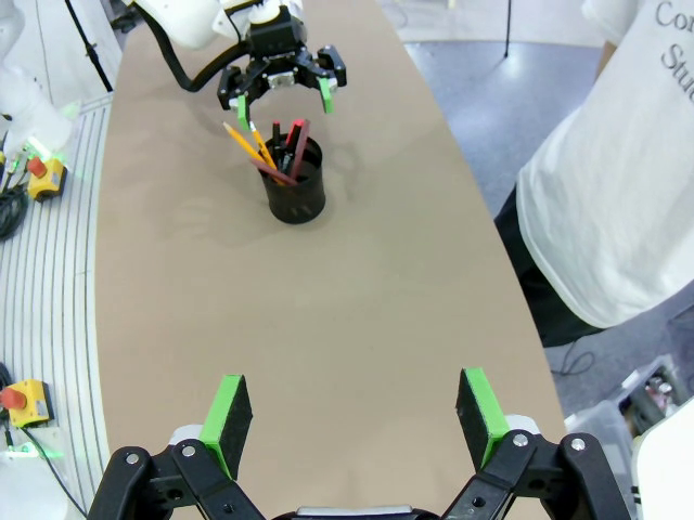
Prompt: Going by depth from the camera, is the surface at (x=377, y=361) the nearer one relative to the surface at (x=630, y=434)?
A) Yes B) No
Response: A)

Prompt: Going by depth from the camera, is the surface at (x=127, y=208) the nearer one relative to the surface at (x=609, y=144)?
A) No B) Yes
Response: A)

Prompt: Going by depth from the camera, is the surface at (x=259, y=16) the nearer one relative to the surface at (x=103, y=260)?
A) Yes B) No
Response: A)

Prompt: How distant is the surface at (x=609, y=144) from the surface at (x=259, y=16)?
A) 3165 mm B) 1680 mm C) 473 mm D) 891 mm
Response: C)

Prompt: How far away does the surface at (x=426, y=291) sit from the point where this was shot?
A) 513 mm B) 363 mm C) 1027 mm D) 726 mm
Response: A)

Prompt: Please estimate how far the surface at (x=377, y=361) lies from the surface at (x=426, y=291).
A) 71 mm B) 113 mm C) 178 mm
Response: B)

